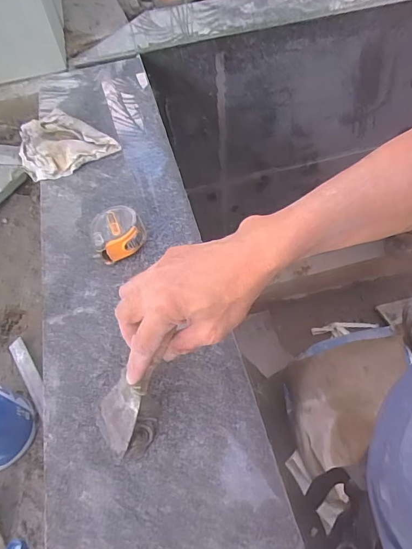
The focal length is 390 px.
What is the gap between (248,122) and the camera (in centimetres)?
112.4

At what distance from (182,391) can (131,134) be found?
48.5cm

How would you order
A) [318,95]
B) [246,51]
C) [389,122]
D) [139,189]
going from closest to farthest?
[139,189] < [246,51] < [318,95] < [389,122]

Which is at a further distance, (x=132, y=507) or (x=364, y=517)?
(x=364, y=517)

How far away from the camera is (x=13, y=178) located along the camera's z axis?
0.82m

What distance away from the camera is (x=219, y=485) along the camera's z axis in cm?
36.2

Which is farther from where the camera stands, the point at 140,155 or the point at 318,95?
the point at 318,95

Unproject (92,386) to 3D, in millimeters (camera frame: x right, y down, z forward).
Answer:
(-127, 126, 432)

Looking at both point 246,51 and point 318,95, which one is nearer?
point 246,51

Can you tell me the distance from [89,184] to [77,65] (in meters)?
0.43

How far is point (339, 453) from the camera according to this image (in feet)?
4.16

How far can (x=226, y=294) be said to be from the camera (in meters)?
0.31

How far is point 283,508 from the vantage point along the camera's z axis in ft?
1.14

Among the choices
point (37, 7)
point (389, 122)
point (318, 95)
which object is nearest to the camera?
point (37, 7)

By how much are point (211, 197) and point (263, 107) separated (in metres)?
0.31

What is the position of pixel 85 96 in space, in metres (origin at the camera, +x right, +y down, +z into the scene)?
(-0.248, -0.365, 0.809)

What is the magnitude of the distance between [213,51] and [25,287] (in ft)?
2.31

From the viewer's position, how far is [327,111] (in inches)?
45.58

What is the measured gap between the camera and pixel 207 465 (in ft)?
1.23

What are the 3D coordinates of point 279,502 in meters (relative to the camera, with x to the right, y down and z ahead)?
(0.068, 0.211, 0.351)

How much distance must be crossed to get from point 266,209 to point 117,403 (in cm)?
100.5

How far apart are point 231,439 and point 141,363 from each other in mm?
130

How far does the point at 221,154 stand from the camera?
3.862ft
